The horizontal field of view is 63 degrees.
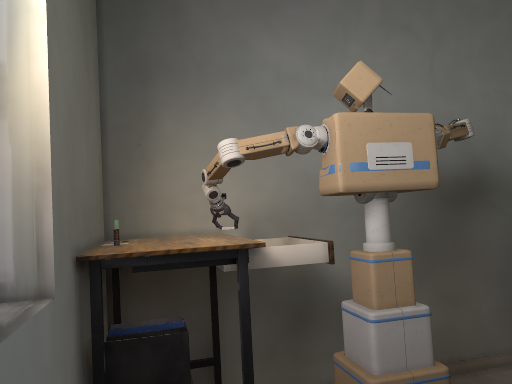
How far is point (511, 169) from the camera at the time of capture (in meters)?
2.817

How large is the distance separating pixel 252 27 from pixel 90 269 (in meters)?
1.708

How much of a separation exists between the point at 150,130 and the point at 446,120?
73.99 inches

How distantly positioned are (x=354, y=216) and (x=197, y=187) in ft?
3.147

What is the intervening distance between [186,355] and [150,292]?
0.783 metres

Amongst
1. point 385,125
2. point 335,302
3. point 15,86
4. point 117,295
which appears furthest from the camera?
point 335,302

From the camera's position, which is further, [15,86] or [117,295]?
[117,295]

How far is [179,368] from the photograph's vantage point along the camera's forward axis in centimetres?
146.6

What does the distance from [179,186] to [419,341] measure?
4.542 ft

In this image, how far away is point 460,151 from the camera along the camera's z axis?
2.725 metres

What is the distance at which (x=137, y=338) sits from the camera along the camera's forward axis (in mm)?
1438

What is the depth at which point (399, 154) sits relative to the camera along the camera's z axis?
1550 mm

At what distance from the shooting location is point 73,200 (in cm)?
132.3

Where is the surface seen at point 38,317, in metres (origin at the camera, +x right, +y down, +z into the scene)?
(-0.455, 0.262, 0.868)

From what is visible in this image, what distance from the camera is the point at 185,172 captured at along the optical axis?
7.467ft

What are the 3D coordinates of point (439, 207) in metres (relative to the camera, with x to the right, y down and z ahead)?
(1.175, 0.099, 2.659)

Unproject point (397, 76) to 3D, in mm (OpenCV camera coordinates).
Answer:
(901, -735, 2643)

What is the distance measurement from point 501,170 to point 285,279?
1672mm

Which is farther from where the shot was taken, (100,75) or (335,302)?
(335,302)

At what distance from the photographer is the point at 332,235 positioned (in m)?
2.466

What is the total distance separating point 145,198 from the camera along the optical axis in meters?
2.215

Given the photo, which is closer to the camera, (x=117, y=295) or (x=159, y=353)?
(x=159, y=353)

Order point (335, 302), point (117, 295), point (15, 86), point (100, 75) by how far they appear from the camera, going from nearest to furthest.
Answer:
point (15, 86) < point (117, 295) < point (100, 75) < point (335, 302)
